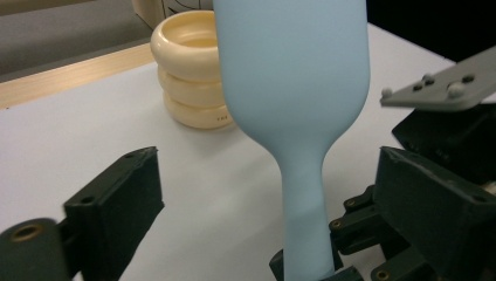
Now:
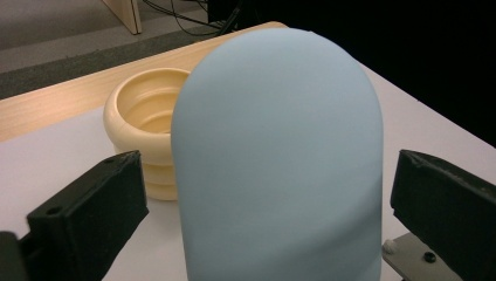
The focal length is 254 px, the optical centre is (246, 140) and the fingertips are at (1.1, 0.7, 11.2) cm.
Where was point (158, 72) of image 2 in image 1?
[195, 14]
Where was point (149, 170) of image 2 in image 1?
[190, 89]
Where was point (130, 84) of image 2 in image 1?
[172, 25]
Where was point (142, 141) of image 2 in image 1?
[186, 56]
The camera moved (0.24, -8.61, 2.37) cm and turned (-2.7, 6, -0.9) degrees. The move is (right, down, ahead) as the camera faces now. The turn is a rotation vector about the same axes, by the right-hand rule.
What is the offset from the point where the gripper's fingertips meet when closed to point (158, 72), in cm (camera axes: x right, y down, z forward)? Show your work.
In image 1: (195, 14)
Lens distortion: small
With the camera's turn undone = (195, 14) rotated by (2.7, -6, 0.9) degrees = (167, -6)
Parallax in y = -6 - 72 = -78 px
Pixels from centre = -6 - 140 = -146 px
Depth = (focal length * move down - pixels from centre * move ahead) / parallax = (254 * (-8.61) - (-146) * 2.37) / (-78) = (-2186.94 - (-346.02)) / (-78) = -1840.92 / (-78) = 23.6 cm
Right of the camera = (x - centre x) * depth / focal length = (158 - 246) * 23.6 / 254 = -8.2 cm
Down from the camera = (y - centre y) * depth / focal length = (72 - 140) * 23.6 / 254 = -6.3 cm
From the fingertips = (right, down, depth) - fingertips = (-8.2, -6.3, 23.6) - (1.1, 0.7, 11.2) = (-9.3, -7.0, 12.4) cm
Would the fingertips close on that exact spot? no
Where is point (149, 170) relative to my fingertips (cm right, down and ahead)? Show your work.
In image 1: (190, 89)
Lens distortion: small
With the camera's turn undone = (190, 89) rotated by (2.7, -6, 0.9) degrees = (161, 74)
Parallax in y = 74 - 170 = -96 px
Pixels from centre = 74 - 140 = -66 px
Depth = (focal length * move down - pixels from centre * move ahead) / parallax = (254 * (-8.61) - (-66) * 2.37) / (-96) = (-2186.94 - (-156.42)) / (-96) = -2030.52 / (-96) = 21.2 cm
Right of the camera = (x - centre x) * depth / focal length = (149 - 246) * 21.2 / 254 = -8.1 cm
Down from the camera = (y - centre y) * depth / focal length = (170 - 140) * 21.2 / 254 = 2.5 cm
From the fingertips = (right, down, depth) - fingertips = (-8.1, 2.5, 21.2) - (1.1, 0.7, 11.2) = (-9.2, 1.8, 10.0) cm
Would the fingertips close on that exact spot? no
